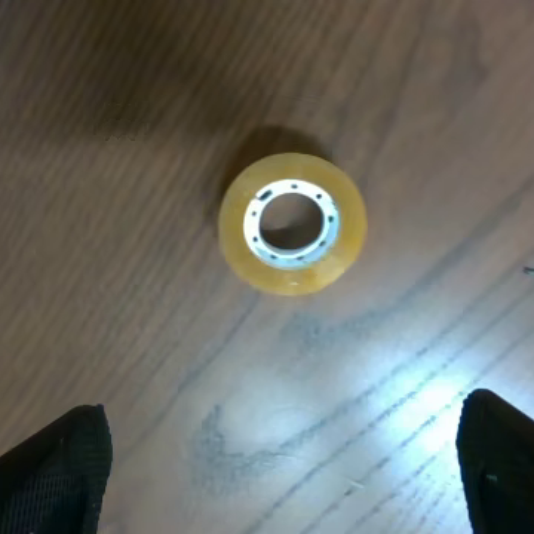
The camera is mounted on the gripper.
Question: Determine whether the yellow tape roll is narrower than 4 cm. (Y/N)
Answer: N

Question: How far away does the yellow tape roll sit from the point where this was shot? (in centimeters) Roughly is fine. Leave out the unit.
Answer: 19

